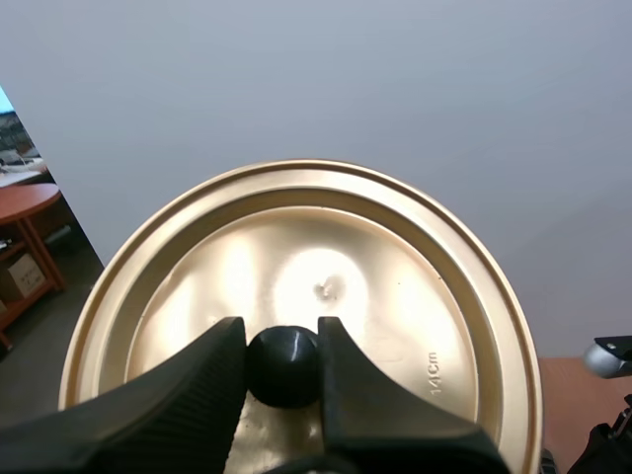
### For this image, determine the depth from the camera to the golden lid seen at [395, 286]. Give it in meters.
About 0.147m

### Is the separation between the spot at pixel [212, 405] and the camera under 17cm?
Yes

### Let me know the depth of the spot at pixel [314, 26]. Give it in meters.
About 0.416m

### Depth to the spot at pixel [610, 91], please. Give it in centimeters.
About 41.9cm

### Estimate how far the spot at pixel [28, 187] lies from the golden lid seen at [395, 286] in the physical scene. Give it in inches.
About 98.3in

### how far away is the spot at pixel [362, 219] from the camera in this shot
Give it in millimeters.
About 157mm

